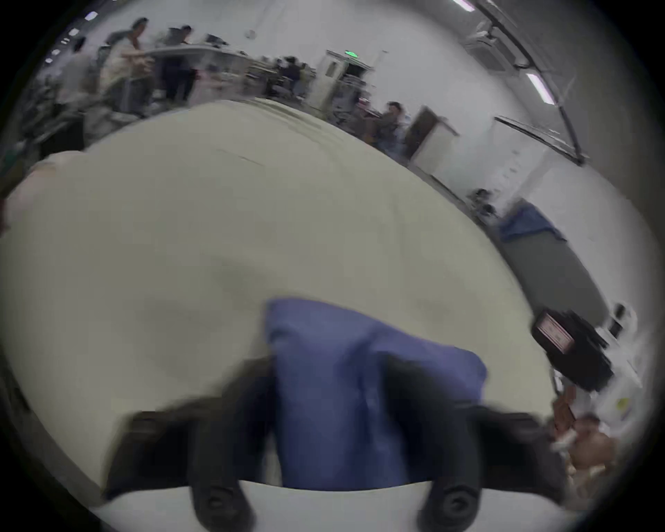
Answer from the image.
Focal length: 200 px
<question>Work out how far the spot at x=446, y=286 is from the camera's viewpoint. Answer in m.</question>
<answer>Roughly 0.364 m.</answer>
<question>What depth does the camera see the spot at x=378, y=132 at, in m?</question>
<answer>Roughly 3.426 m.</answer>
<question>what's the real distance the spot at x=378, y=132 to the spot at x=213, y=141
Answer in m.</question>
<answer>Roughly 4.165 m.</answer>
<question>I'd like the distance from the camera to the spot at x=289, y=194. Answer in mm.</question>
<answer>Roughly 315 mm.</answer>
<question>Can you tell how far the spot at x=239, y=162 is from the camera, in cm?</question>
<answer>Roughly 31.4 cm.</answer>
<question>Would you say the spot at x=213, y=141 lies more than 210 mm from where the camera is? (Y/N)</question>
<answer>Y.</answer>
